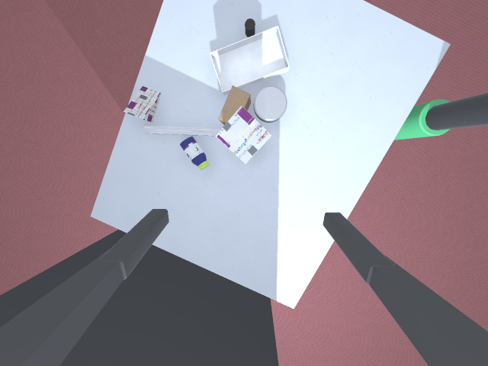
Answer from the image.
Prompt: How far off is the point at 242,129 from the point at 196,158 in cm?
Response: 21.2 cm.

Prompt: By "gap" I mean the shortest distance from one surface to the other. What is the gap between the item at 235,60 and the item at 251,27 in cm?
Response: 1.0 cm.

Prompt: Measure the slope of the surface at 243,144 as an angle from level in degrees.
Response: 0°.

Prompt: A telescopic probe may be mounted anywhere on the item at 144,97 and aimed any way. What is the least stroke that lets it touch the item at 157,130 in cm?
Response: 1.0 cm.

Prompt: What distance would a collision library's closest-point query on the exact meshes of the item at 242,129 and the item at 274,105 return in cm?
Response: 3.5 cm.

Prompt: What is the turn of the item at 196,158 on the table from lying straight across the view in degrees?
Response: 56°.

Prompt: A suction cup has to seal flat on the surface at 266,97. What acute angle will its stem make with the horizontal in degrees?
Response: 90°.

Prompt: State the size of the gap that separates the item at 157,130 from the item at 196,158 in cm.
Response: 0.8 cm.

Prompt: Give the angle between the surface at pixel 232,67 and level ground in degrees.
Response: 0°.

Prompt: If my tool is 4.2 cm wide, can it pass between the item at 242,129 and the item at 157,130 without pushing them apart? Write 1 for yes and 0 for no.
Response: 0

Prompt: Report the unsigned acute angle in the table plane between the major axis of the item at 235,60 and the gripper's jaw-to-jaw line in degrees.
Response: 20°.

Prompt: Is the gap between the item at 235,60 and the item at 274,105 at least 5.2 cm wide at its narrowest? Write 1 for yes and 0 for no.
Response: 0

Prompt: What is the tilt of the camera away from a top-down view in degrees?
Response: 9°.

